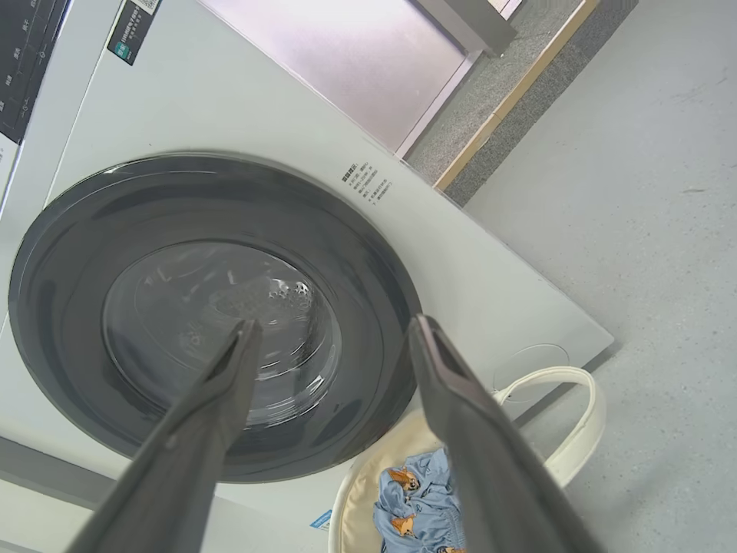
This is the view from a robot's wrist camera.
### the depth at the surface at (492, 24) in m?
1.19 meters

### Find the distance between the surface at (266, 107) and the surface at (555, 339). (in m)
0.48 meters

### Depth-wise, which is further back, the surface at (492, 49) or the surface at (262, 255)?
the surface at (492, 49)

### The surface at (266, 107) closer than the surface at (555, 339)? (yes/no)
yes

